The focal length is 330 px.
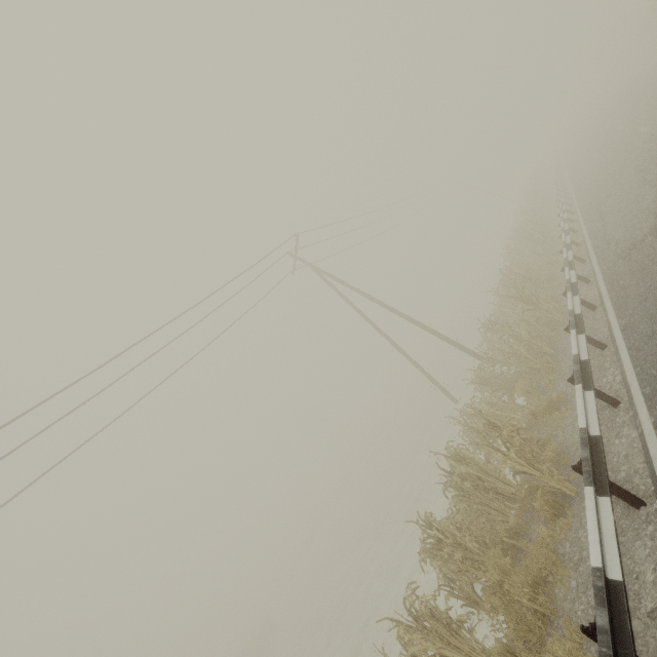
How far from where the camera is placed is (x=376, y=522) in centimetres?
2261

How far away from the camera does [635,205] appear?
31.7 ft

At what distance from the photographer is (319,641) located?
61.3 feet

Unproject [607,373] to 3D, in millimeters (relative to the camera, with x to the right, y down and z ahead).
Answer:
(5677, 910, 6691)

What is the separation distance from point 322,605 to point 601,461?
2598 cm

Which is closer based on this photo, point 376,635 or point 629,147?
point 376,635

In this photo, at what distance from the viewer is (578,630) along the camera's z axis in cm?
408

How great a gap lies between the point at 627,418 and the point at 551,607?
3.14 m

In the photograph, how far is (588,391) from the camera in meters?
5.48

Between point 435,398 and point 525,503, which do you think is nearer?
point 525,503

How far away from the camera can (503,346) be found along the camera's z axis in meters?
11.4

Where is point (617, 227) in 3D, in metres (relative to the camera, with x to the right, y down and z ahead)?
(8.89, -3.11, 10.11)

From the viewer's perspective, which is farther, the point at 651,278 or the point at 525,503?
the point at 651,278

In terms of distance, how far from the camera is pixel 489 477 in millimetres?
7301

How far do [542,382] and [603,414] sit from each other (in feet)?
8.85

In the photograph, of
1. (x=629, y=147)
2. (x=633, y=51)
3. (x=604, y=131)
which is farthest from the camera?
(x=633, y=51)

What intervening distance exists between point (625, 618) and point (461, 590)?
4.62 m

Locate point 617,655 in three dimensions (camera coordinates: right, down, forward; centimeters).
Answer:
(247, 279, 281)

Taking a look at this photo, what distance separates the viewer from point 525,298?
35.8 ft

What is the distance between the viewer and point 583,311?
9.47m

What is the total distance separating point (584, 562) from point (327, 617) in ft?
69.4

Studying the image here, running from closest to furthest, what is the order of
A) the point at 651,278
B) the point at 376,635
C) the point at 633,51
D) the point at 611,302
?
the point at 651,278 < the point at 611,302 < the point at 376,635 < the point at 633,51

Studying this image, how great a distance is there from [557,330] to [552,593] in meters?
7.76
